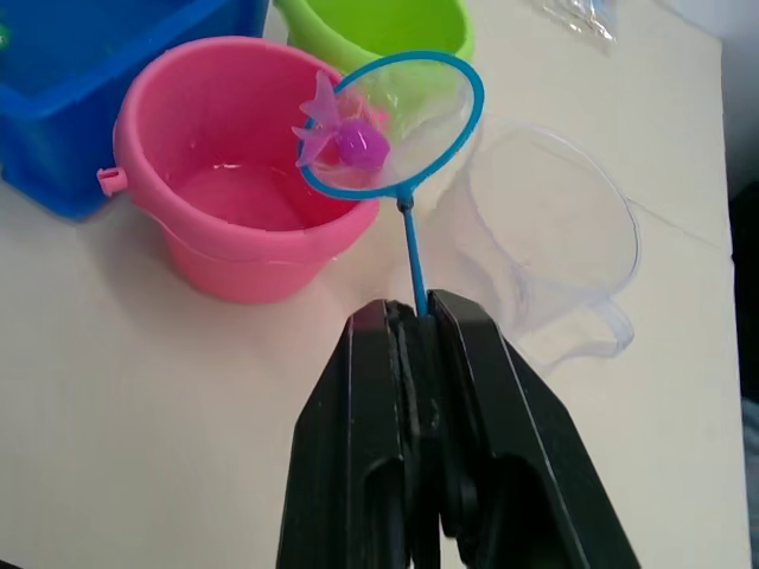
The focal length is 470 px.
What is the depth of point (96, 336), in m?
0.206
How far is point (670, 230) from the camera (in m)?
0.387
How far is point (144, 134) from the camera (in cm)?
19.0
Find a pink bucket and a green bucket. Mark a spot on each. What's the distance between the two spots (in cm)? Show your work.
Pink bucket: at (206, 142), depth: about 23.7 cm
Green bucket: at (320, 23), depth: about 23.2 cm
Difference in the image plane: about 8.3 cm
Depth difference = 23.7 - 23.2 = 0.5 cm
Total distance = sqrt(difference in the image plane^2 + depth difference^2) = sqrt(8.3^2 + 0.5^2) = 8.3 cm
